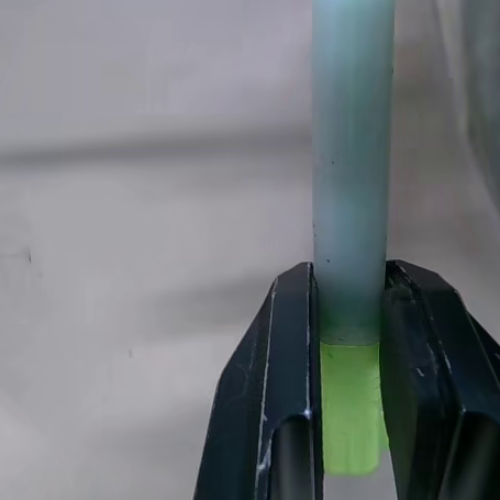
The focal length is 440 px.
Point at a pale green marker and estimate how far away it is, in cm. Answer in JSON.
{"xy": [352, 137], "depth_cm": 7.6}
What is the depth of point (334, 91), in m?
0.07
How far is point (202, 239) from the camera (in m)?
0.11
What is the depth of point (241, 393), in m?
0.06
